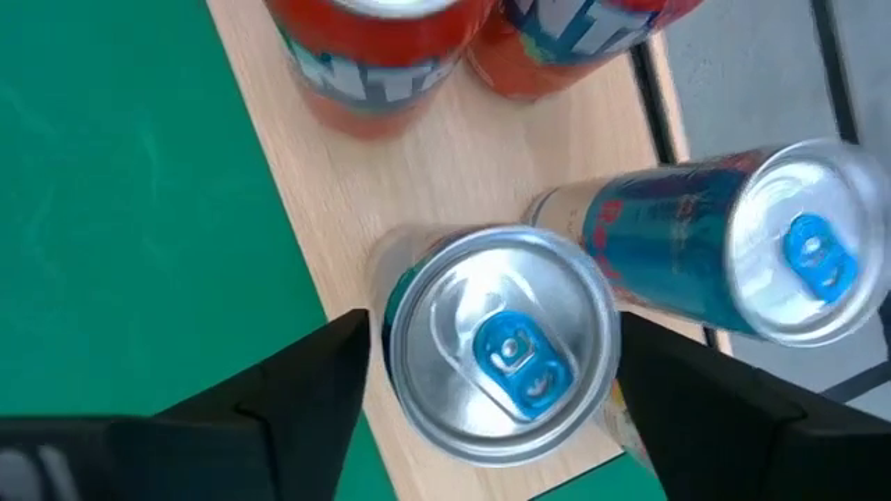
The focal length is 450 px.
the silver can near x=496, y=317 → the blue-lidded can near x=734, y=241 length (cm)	6.3
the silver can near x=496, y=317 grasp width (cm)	5.0
